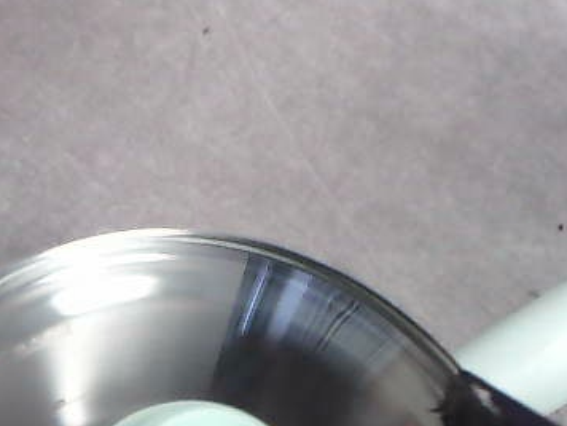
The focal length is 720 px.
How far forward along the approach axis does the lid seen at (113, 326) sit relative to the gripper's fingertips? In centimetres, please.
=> ~5.0 cm
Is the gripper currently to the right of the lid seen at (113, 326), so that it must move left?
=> Yes
